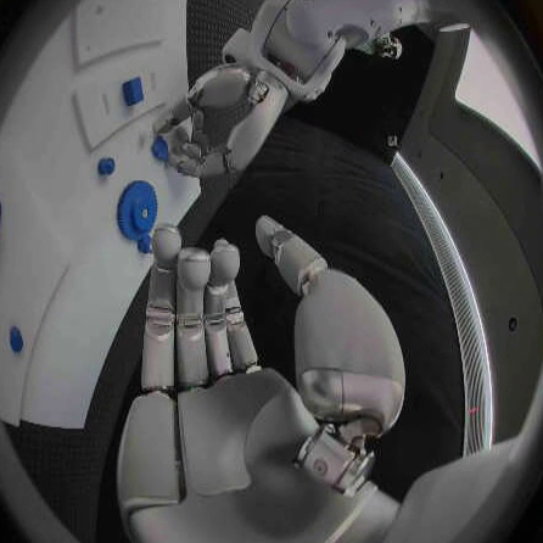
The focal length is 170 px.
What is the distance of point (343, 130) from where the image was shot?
1.777 meters

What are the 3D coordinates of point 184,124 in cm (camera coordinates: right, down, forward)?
(-12.9, -18.1, 18.7)

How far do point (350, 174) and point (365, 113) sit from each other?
3.386 ft

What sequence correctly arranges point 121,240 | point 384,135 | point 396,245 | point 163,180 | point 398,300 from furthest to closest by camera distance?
point 384,135
point 396,245
point 398,300
point 163,180
point 121,240

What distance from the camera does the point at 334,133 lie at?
1.786 m

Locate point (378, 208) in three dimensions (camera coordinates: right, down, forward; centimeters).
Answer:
(92.7, -43.6, 120.8)

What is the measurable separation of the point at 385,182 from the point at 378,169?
19.8 centimetres

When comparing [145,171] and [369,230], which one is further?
[369,230]

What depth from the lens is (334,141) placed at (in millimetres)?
1622

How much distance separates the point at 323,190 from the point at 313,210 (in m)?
0.232

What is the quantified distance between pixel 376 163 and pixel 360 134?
1.313 ft

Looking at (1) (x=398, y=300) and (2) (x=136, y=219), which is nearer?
(2) (x=136, y=219)

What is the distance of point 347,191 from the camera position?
118.9 cm

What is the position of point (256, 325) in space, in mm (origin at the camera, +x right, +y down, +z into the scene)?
(-60, 174, 639)

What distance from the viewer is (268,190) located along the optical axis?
0.990 meters

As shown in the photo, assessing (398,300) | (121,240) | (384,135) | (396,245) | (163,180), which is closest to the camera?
(121,240)

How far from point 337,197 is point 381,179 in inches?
37.63

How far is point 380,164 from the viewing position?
5.677ft

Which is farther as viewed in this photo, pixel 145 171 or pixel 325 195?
pixel 325 195

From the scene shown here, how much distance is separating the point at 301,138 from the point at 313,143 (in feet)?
0.432

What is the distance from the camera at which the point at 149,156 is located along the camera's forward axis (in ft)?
0.479

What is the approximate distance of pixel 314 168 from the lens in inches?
48.27

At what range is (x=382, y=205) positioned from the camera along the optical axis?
1.261m
